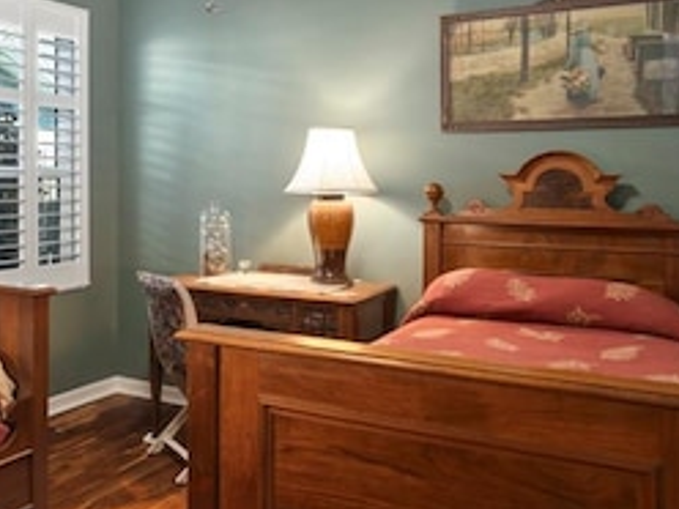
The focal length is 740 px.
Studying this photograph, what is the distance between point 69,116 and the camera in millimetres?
3910

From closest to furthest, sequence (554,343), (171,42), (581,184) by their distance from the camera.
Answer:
(554,343) → (581,184) → (171,42)

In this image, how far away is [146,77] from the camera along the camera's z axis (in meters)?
4.19

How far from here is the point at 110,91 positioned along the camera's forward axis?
418 cm

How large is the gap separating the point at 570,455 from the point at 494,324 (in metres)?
1.62

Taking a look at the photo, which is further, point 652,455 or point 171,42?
point 171,42

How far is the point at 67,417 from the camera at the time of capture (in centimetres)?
386

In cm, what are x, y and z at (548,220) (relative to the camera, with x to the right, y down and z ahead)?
(82, -16, 337)

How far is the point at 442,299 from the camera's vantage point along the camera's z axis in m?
3.18

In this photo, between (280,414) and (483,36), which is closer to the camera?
(280,414)

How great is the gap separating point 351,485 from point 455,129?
2342 millimetres

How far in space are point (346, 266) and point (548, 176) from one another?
101 centimetres

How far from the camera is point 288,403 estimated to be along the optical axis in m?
1.60

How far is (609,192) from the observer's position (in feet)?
11.1

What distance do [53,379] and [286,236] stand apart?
147 centimetres

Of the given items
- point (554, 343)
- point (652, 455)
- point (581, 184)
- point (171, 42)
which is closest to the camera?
point (652, 455)

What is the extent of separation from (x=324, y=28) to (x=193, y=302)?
1579mm

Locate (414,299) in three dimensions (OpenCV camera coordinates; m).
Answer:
(0.32, 0.20, 3.75)

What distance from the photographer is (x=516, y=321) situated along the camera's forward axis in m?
3.08

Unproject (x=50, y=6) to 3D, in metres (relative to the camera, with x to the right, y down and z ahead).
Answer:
(-1.55, -1.33, 3.68)

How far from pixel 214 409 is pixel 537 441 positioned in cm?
64

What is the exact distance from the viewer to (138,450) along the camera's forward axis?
137 inches

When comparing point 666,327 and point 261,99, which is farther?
point 261,99
